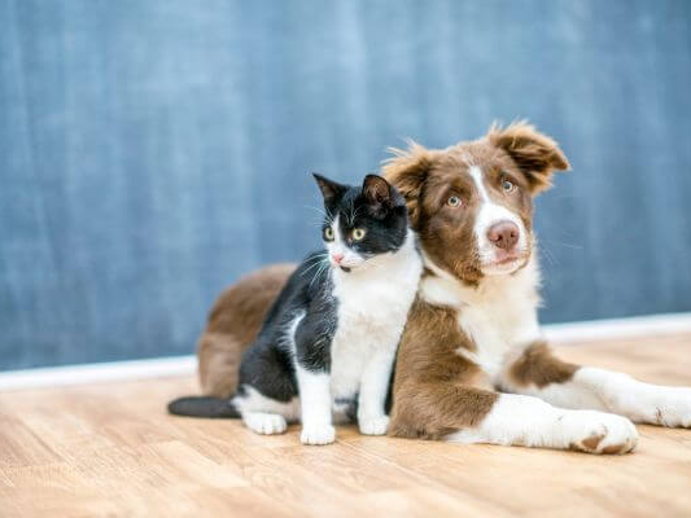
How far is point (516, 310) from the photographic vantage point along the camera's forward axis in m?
2.21

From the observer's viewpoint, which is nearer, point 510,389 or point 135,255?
point 510,389

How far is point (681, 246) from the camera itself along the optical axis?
3932 millimetres

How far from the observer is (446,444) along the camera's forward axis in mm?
1931

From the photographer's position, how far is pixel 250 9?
3.33 m

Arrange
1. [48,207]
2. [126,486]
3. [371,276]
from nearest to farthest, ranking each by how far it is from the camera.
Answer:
1. [126,486]
2. [371,276]
3. [48,207]

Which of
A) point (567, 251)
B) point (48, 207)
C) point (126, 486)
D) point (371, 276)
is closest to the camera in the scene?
point (126, 486)

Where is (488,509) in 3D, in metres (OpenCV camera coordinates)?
(0.24, 0.42, 1.45)

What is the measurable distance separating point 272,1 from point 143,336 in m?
1.37

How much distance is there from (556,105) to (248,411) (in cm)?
217

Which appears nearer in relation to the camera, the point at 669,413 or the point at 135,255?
the point at 669,413

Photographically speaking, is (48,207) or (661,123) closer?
(48,207)

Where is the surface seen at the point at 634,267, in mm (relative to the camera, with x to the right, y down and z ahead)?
(1280, 37, 3862)

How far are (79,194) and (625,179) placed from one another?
231cm

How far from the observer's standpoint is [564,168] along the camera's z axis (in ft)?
7.37

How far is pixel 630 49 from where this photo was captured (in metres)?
3.85

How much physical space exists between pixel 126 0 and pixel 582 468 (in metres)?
2.41

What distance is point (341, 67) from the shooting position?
3.46 meters

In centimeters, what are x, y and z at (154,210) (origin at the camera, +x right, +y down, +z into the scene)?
(-71, -18, 324)

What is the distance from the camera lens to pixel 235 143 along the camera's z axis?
10.9ft

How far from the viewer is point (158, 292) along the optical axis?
3.25 m

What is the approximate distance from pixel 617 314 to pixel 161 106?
2.13m

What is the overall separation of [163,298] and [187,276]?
12 centimetres
